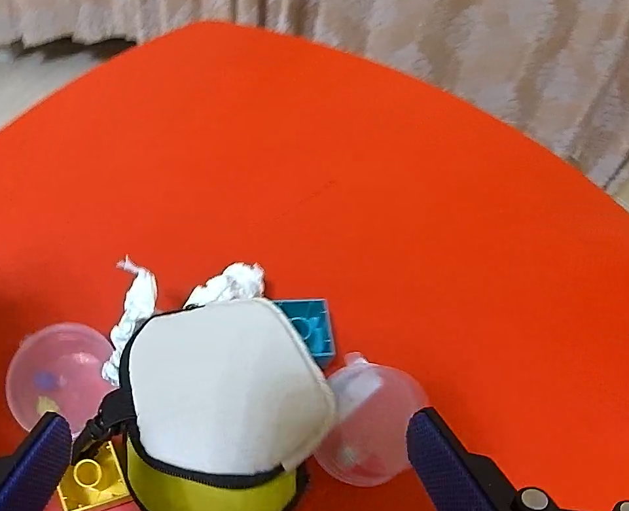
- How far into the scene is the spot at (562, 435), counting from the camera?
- The spot at (562, 435) sits about 20.3 cm away.
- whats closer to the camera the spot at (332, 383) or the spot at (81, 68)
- I'd say the spot at (332, 383).
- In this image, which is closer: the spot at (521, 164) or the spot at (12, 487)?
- Going with the spot at (12, 487).
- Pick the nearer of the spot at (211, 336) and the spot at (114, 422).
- Pretty sure it's the spot at (114, 422).
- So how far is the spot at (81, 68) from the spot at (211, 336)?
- 162.2 cm or so.
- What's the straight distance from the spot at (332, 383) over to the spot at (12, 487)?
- Roughly 15.1 cm.
